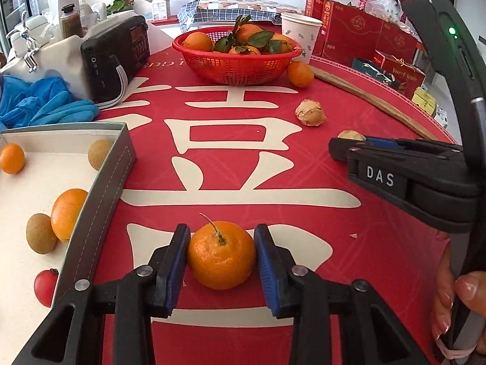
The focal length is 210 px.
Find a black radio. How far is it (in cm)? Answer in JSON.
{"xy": [115, 61], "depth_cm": 18.8}
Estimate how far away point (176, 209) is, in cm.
14.1
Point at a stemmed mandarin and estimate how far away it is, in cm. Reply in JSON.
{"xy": [221, 256], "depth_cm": 9.2}
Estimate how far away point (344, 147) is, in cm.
14.6
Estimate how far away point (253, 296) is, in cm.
10.5
